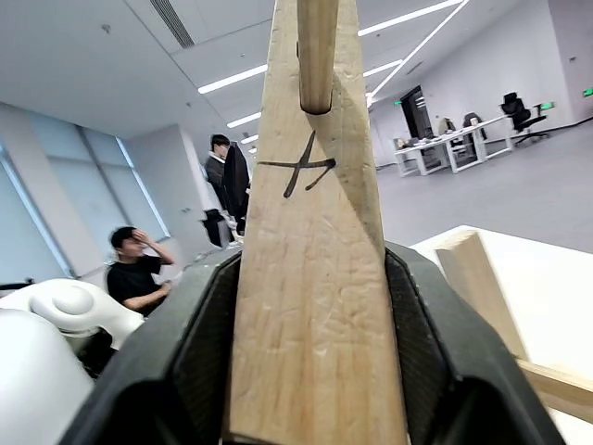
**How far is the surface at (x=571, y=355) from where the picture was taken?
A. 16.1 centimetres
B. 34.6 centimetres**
B

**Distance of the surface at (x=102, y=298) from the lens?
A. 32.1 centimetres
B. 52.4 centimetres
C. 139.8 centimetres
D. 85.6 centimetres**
A

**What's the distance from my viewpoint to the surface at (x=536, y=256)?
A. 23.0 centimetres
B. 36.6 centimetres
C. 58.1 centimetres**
C

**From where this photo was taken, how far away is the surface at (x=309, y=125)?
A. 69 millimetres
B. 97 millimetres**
B

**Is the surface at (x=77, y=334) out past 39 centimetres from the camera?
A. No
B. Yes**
A

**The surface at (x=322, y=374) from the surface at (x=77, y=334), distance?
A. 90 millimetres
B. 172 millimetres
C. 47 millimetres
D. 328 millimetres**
D

